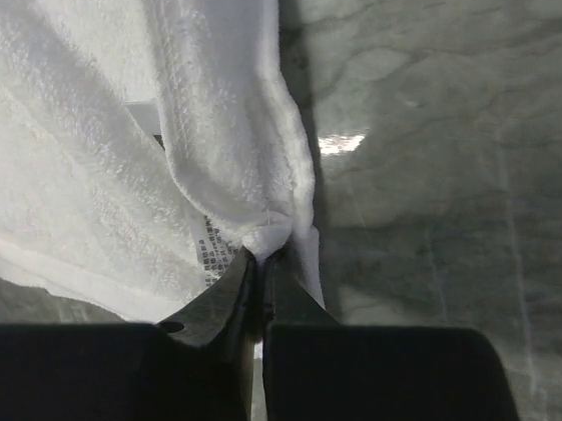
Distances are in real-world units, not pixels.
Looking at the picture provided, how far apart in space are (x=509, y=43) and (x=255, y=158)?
0.077 m

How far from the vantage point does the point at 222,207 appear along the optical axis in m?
0.140

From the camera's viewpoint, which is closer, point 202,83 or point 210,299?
point 210,299

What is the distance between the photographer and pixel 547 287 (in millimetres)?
108

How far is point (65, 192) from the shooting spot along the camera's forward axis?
20.3 cm

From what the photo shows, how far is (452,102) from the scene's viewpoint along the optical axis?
9.9cm

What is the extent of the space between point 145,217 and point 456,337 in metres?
0.157

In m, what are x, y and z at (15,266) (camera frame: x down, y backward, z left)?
(0.041, -0.282, 0.193)

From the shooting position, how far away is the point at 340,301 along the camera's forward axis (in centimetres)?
14.9

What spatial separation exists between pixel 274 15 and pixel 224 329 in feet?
0.277

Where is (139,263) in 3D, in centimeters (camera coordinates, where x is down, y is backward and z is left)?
(2.6, -19.6, 7.1)

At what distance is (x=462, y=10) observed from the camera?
89 mm

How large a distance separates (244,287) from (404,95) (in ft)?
0.215

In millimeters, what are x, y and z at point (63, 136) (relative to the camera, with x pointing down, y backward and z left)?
(-33, -174, 97)

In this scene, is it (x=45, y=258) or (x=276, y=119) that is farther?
(x=45, y=258)

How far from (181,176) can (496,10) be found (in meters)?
0.103

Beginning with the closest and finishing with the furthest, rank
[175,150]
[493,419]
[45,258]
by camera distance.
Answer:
[493,419] < [175,150] < [45,258]

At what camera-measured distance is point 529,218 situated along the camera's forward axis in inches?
4.03

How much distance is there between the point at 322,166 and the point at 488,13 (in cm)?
5.9

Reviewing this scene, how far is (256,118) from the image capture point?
5.02 inches

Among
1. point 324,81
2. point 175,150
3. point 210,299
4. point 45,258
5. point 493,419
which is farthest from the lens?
point 45,258

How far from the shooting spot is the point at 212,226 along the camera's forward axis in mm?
151
